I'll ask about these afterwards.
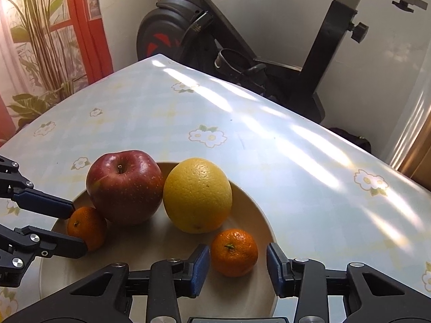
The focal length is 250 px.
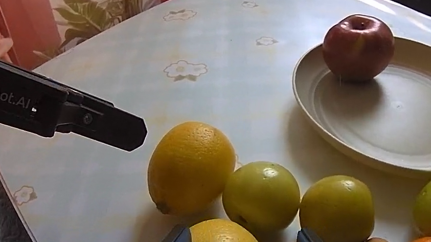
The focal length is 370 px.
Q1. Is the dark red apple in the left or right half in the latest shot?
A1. right

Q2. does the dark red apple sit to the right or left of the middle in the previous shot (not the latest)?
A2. left

